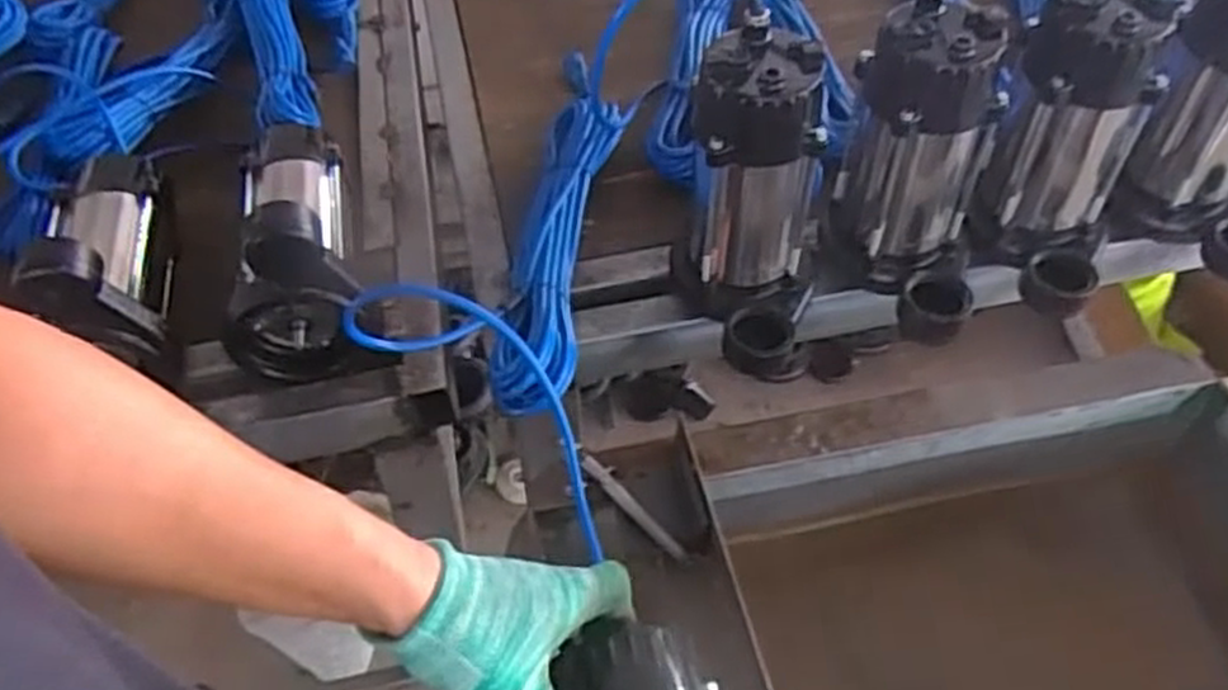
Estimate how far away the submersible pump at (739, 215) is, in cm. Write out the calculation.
Opposite edges: (766, 13), (725, 356)
Physical size ≈ 26.4 cm
Apparent size = √((766 - 725)² + (356 - 13)²) = 345 px
Focal length ≈ 960 px
Distance from the camera = focal length × physical size / apparent size = 960 × 26.4 / 345 = 73.5 cm
